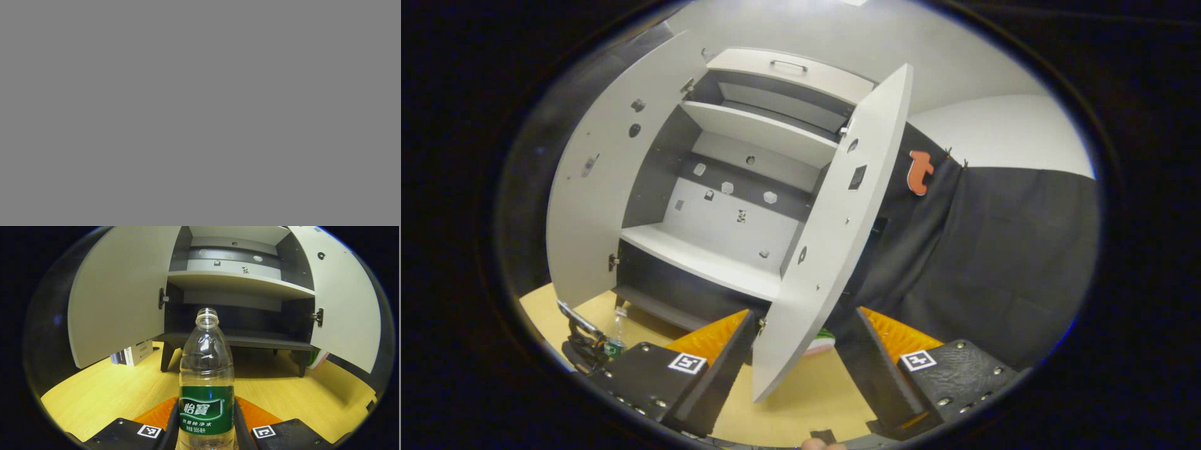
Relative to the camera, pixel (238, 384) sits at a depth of 33.4 centimeters.
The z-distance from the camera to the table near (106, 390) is 26.0 centimeters.
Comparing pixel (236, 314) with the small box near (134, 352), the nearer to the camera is the small box near (134, 352).
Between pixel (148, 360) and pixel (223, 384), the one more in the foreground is pixel (223, 384).
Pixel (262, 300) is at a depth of 49.1 centimeters.
